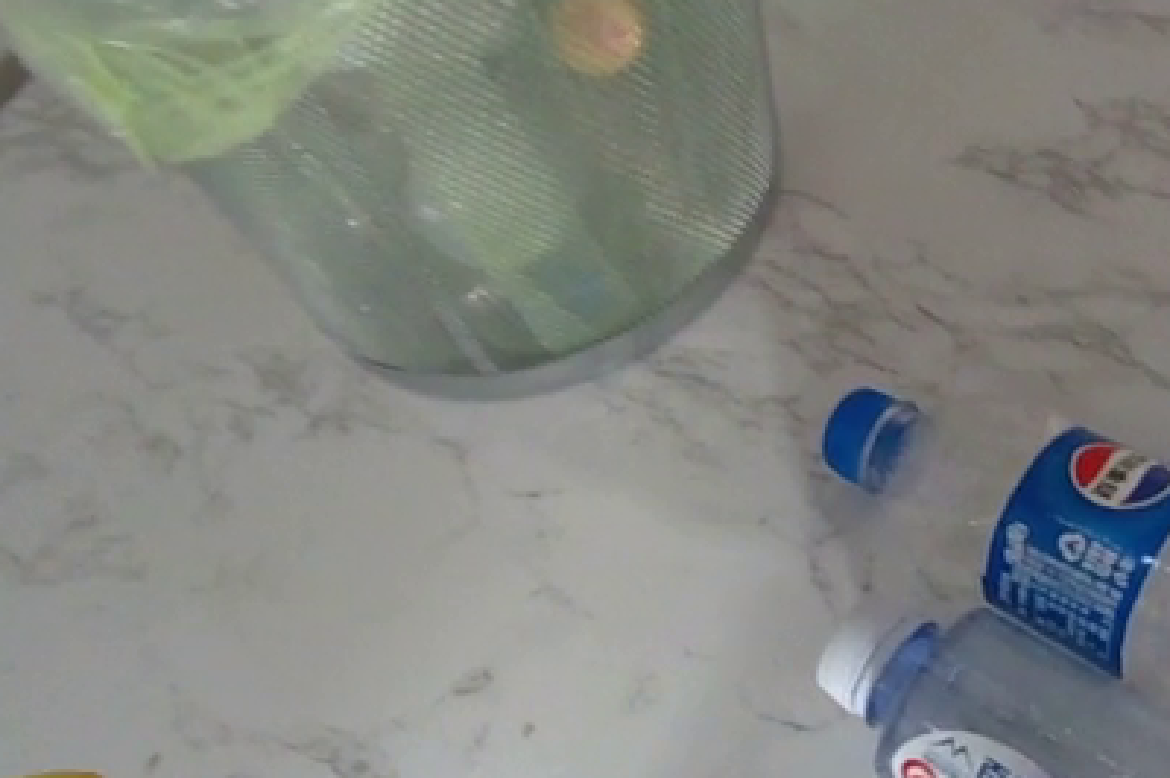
From this view, does the blue cap at (867, 431) appear narrower than 1 cm?

no

The blue cap at (867, 431) doesn't move. Which direction in the frame, up or down, does the bottle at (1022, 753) have to travel to reach it?

up

The white cap at (861, 650) doesn't move. Which direction in the frame, up or down, does the blue cap at (867, 431) have to travel to reach it?

down

If we moved the white cap at (861, 650) instead of the camera, which way sideways would it need to go to be horizontally centred in the photo?

left

